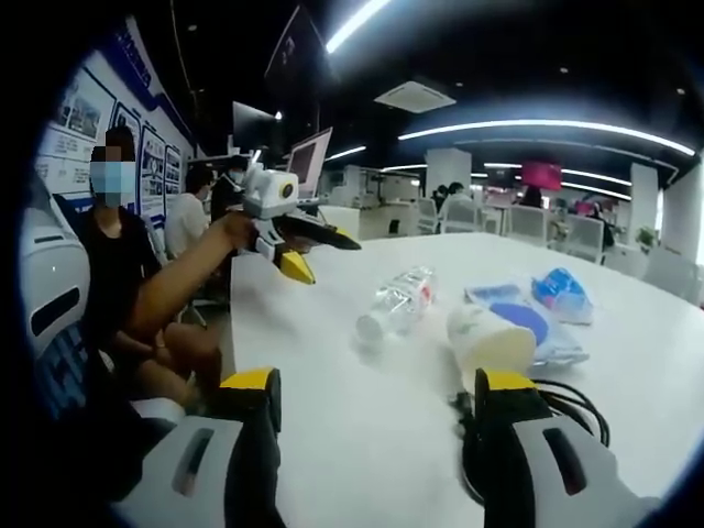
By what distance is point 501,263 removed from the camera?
61.2 centimetres

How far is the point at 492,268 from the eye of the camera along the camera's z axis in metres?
0.549

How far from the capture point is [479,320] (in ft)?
0.626

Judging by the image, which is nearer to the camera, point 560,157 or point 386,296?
point 386,296

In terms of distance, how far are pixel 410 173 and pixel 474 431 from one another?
5.310 m

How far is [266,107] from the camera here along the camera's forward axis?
3036 millimetres

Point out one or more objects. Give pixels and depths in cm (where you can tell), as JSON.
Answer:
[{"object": "bottle", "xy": [395, 307], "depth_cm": 26.1}, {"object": "cup", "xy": [488, 337], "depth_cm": 16.0}, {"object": "cable", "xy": [572, 405]}]

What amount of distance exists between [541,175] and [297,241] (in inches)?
127.47

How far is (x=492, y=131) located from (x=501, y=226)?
220.4 cm

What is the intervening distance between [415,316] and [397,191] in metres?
5.023

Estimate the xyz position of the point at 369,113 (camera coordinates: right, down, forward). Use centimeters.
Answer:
(-11.8, -292.2, 371.6)

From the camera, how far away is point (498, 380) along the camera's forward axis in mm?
82

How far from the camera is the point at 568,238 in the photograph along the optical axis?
1.985 meters

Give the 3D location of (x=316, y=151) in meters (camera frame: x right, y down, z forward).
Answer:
(-0.200, -0.397, 0.702)

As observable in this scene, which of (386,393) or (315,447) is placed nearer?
(315,447)

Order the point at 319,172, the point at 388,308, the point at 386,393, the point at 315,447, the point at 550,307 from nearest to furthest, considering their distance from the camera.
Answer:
1. the point at 315,447
2. the point at 386,393
3. the point at 388,308
4. the point at 550,307
5. the point at 319,172

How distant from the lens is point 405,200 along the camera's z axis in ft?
16.046

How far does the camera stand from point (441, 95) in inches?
99.21
